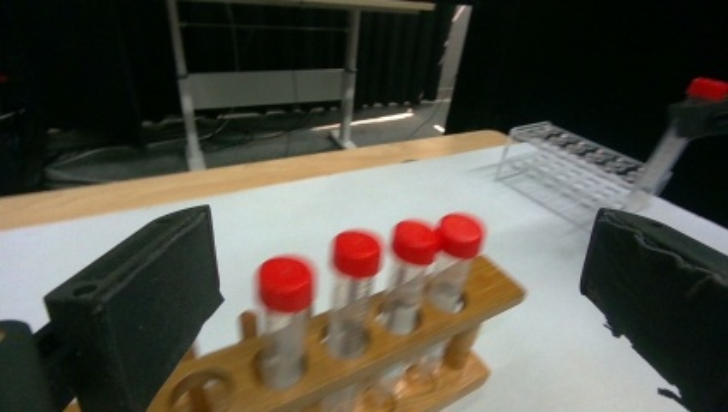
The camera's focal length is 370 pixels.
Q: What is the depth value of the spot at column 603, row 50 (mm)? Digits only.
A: 1004
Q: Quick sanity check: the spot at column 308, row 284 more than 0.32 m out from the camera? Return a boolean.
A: False
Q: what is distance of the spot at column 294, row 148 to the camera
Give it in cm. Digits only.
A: 192.0
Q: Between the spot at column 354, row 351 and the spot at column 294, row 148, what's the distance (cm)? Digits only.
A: 183.1
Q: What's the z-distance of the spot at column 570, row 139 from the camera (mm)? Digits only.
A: 462
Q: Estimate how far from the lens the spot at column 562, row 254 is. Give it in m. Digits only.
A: 0.376
